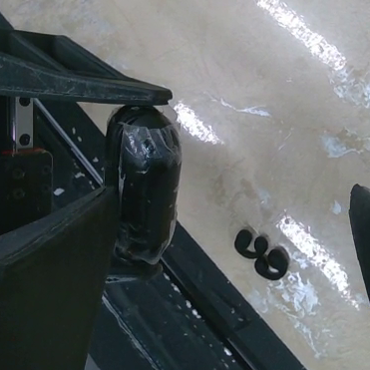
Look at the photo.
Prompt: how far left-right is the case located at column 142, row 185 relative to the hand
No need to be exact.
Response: 35 mm left

